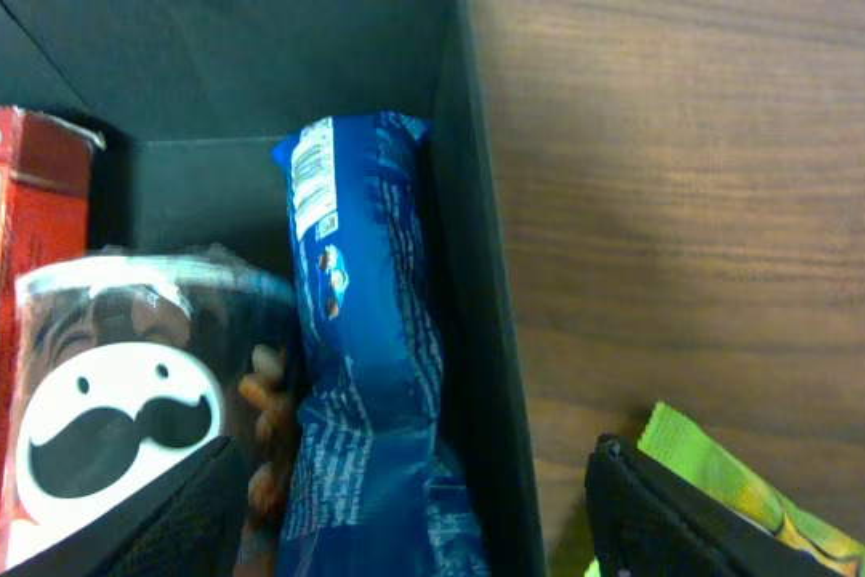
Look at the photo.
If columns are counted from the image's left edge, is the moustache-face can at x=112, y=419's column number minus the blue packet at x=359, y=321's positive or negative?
negative
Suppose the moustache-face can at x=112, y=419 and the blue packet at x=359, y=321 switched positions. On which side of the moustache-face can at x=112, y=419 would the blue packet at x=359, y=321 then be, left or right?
left
